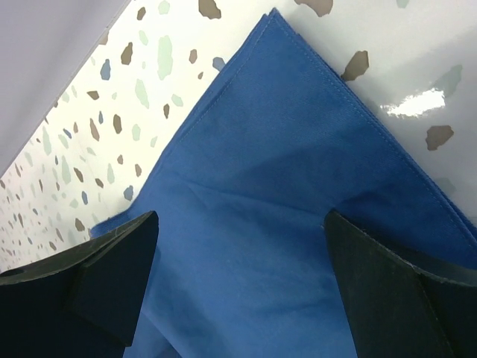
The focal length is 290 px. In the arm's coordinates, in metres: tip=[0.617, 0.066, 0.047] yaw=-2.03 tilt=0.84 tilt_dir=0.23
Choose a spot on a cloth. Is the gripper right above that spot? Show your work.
Cloth: pixel (279, 147)
Spot straight below the gripper: (263, 207)
Error right in the image ≈ 0.010 m
Error up in the image ≈ 0.035 m
Image right, in the arm's axes = (cos(yaw), sin(yaw)) = (cos(-2.03), sin(-2.03)) = (-0.443, -0.896)
Image up, in the arm's axes = (-sin(yaw), cos(yaw)) = (0.896, -0.443)
Move = error right · image right + error up · image up = 0.010 · (-0.443, -0.896) + 0.035 · (0.896, -0.443) = (0.027, -0.024) m
Target = tip + move = (0.617, 0.066) + (0.027, -0.024) = (0.644, 0.042) m
Distance to move = √(0.027² + (-0.024)²) = 0.036 m
Lined up (within 0.02 m)? 0.036 ≥ 0.02, so no
